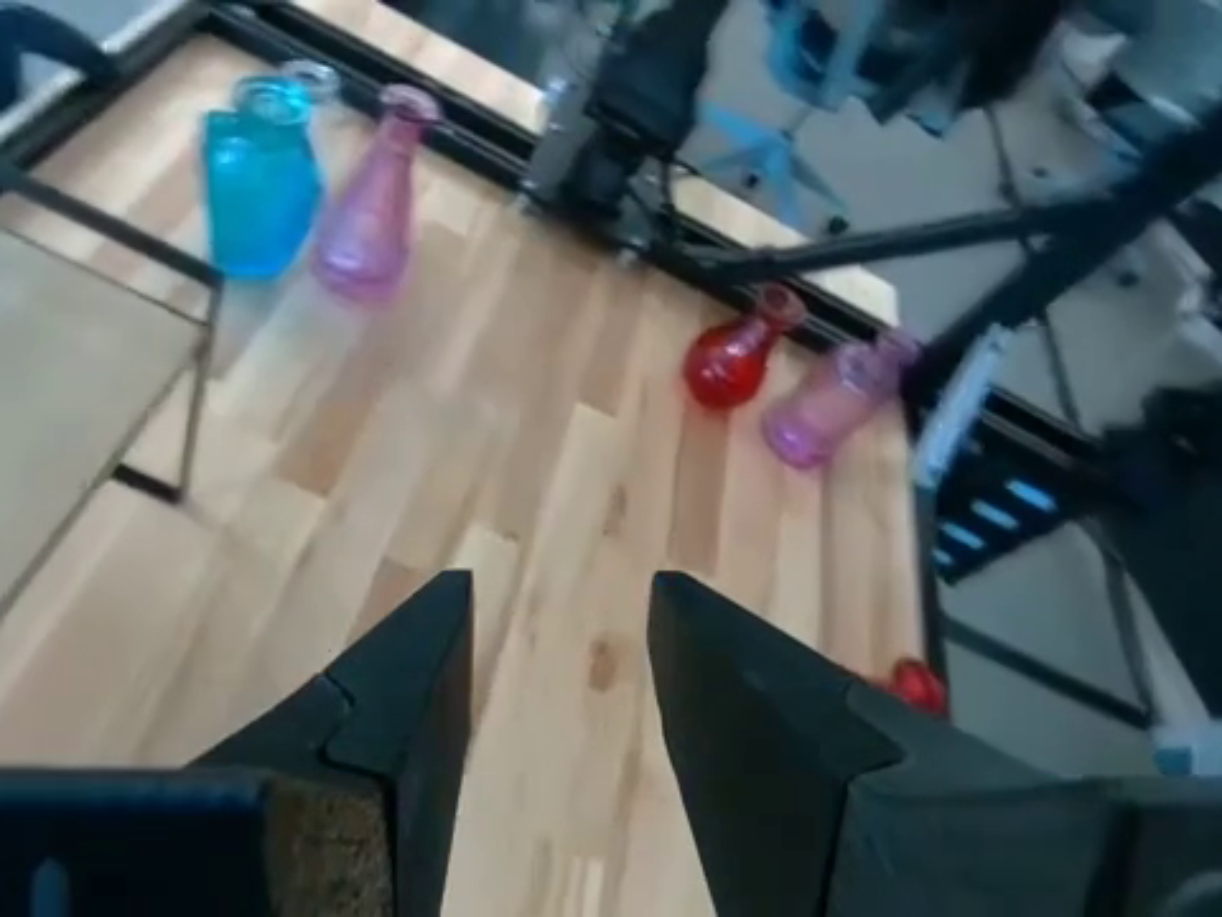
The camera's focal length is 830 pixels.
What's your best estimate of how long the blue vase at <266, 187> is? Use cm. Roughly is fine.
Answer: about 13cm
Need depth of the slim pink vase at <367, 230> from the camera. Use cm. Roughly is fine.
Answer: about 57cm
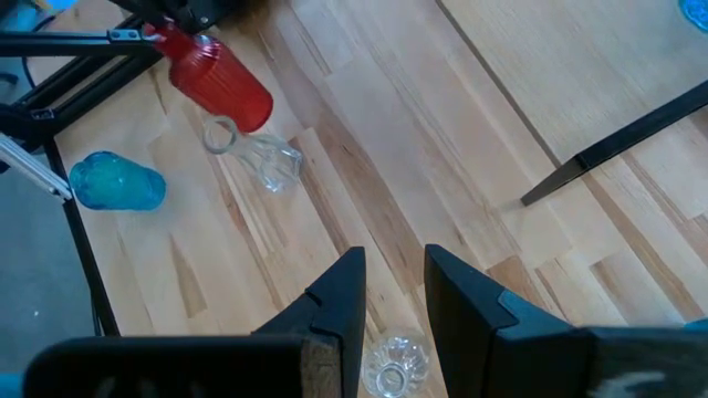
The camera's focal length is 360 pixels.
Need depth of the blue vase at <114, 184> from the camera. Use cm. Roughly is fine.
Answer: about 42cm
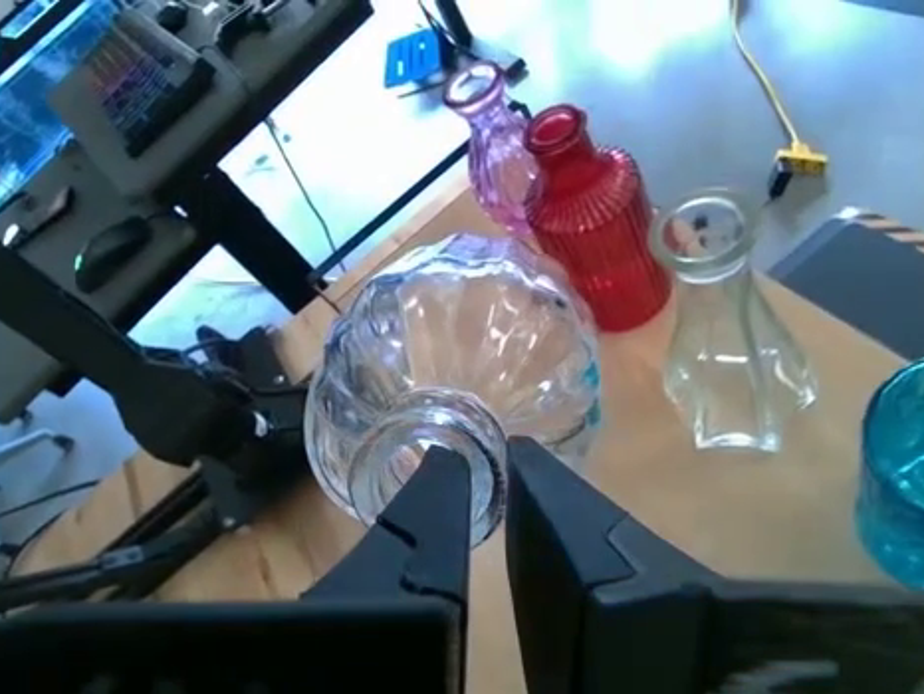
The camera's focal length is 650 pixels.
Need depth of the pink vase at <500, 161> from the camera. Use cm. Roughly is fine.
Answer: about 39cm
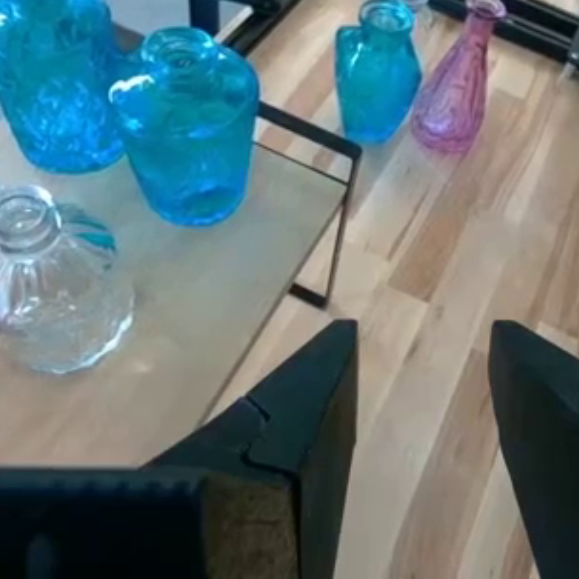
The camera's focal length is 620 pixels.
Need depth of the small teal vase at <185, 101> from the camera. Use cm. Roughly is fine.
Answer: about 28cm
